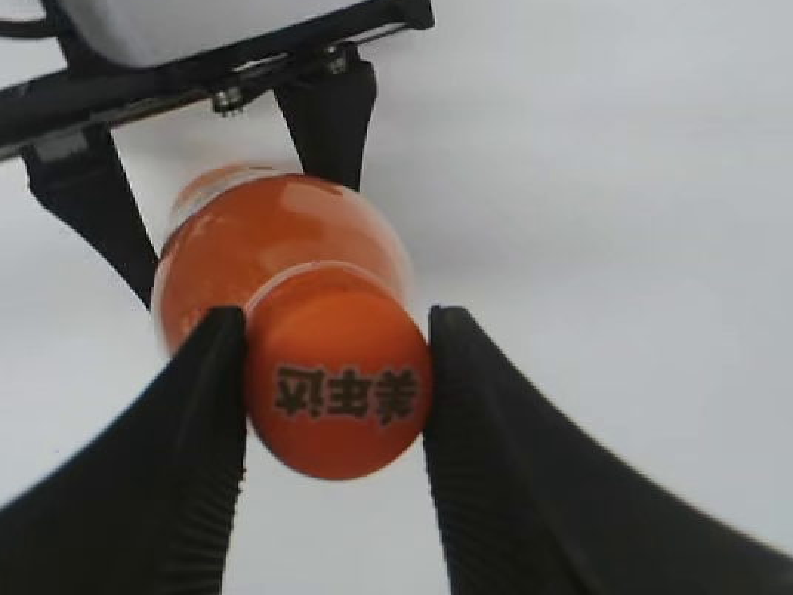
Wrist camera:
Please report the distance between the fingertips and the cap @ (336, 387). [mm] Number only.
16

